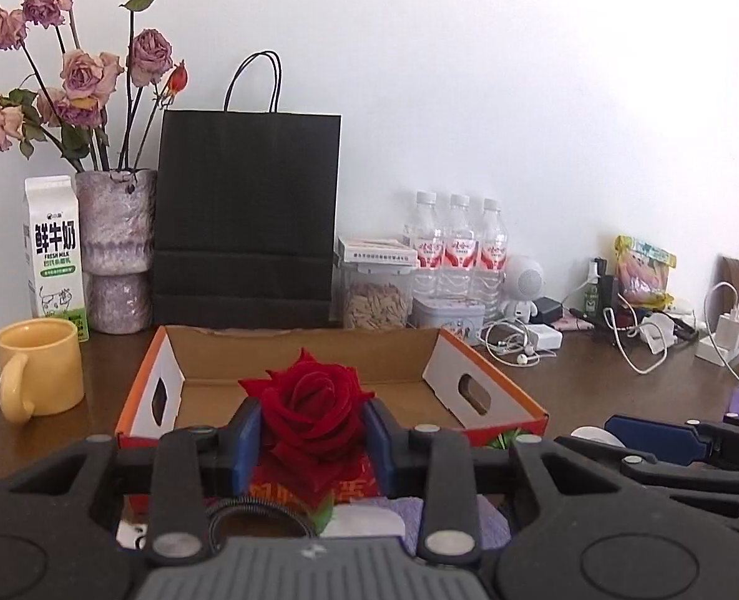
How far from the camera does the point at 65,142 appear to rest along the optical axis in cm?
51.1

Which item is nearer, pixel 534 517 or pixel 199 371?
pixel 534 517

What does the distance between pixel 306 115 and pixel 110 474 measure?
59.2 cm

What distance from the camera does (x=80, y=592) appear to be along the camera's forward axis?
0.041 metres

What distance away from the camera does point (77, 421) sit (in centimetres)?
38.1

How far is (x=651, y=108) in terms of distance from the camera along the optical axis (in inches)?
33.33

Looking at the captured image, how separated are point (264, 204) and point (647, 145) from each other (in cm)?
83.6

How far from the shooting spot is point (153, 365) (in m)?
0.386

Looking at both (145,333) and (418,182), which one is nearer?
(145,333)

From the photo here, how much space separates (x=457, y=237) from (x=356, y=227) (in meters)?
0.169

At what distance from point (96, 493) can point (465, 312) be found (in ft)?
2.188

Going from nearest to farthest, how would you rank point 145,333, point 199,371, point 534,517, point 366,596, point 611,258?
point 366,596 → point 534,517 → point 199,371 → point 145,333 → point 611,258

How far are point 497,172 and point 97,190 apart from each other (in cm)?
65.4

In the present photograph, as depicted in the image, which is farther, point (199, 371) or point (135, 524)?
point (199, 371)

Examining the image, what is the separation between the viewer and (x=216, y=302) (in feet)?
2.074

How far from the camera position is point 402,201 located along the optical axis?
77.1cm

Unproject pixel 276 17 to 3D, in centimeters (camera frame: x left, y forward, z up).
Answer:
(13.9, 64.5, 45.8)

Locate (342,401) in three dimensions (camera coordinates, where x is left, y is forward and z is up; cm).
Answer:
(0.8, 14.6, -3.2)

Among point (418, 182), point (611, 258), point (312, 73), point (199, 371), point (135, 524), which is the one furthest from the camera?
point (611, 258)

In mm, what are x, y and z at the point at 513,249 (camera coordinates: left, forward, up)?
(-270, 842, 92)

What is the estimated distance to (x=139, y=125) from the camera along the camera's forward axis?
24.52 inches

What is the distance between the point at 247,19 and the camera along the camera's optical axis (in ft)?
2.083

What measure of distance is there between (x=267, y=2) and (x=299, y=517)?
2.393ft
